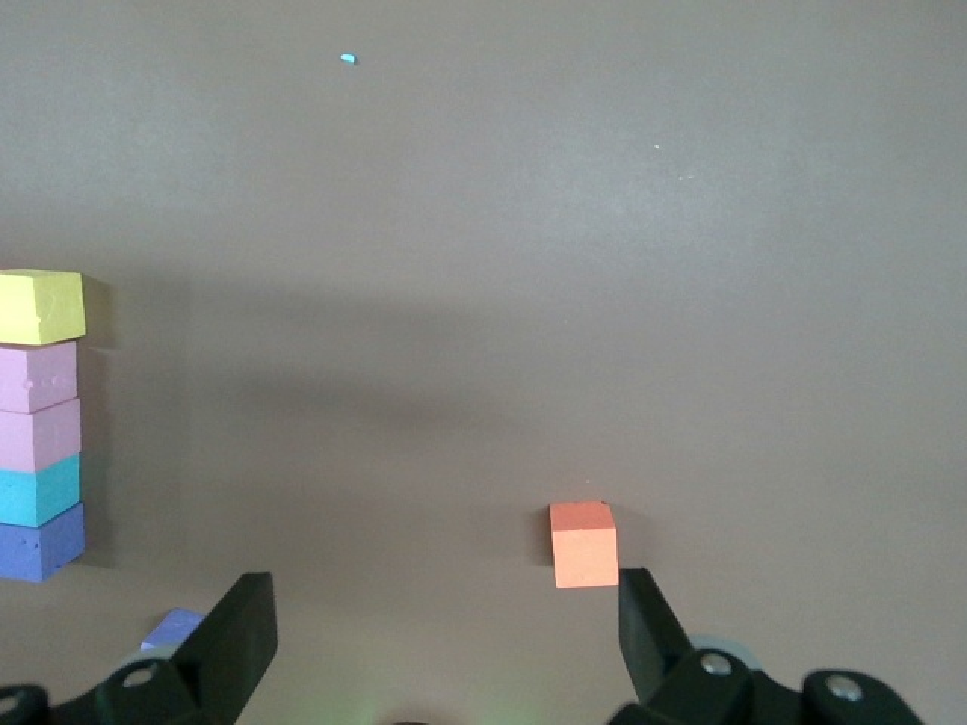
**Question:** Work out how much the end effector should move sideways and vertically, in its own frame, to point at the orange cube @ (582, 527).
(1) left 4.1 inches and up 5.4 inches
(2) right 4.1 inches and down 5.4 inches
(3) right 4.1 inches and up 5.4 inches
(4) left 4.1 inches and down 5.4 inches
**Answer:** (2)

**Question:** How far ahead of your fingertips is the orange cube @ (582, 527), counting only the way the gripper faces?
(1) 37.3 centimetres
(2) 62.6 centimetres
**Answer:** (1)

